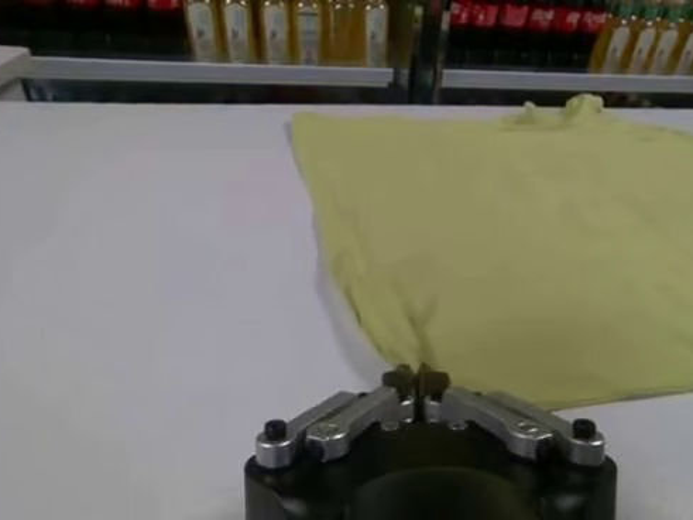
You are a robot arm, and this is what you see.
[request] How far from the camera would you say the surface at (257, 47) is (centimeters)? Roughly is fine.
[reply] The depth is 100 cm.
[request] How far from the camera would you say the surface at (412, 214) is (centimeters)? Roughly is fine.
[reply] The depth is 37 cm.
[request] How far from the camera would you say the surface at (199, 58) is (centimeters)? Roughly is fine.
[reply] The depth is 99 cm.
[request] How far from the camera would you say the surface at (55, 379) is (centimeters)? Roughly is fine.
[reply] The depth is 23 cm.
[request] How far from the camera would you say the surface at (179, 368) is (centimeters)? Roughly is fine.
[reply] The depth is 24 cm.
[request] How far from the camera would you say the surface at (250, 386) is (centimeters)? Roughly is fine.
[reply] The depth is 23 cm.
